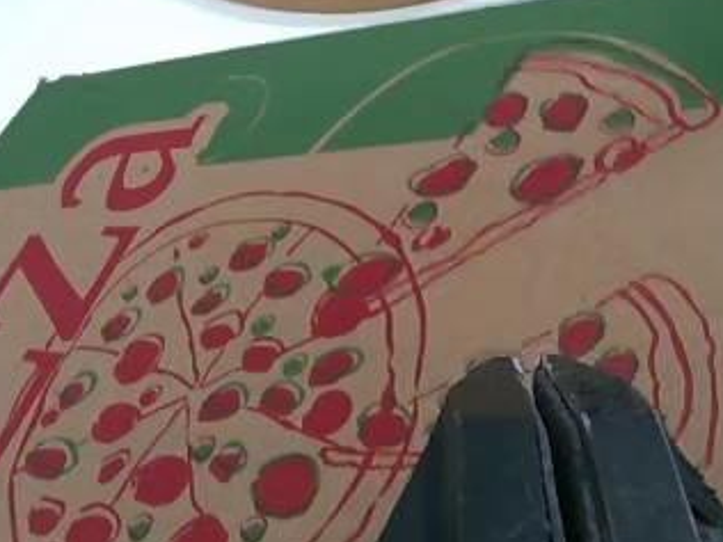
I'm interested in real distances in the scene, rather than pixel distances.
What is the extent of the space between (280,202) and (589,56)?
6.0 centimetres

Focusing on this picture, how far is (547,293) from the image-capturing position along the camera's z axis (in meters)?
0.123

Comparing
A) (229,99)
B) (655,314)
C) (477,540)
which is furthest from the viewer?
(229,99)

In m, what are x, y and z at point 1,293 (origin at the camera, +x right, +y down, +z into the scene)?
(-0.070, 0.005, 0.183)

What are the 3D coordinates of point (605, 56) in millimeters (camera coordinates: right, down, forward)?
(41, -36, 148)

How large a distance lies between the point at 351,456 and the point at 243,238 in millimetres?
55

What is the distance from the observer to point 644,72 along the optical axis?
0.141 m

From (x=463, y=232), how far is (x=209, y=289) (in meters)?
0.046

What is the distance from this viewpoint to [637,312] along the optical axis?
0.114 metres

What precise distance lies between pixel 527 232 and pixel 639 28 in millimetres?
45

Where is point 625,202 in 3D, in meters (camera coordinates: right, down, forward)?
(0.038, -0.010, 0.127)

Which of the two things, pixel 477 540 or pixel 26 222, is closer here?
pixel 477 540

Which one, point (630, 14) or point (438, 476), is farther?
point (630, 14)

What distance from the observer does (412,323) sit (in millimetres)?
131

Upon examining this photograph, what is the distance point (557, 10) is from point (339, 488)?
96 millimetres

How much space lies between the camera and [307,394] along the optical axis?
0.429 feet

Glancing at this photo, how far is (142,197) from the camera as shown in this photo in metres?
0.187

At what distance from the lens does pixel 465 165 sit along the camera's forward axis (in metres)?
0.146

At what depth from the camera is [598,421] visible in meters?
0.075

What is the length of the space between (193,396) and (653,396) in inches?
2.81

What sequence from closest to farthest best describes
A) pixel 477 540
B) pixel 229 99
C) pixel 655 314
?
pixel 477 540 < pixel 655 314 < pixel 229 99

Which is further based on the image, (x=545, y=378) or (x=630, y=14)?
(x=630, y=14)

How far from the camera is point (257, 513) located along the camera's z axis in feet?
0.395
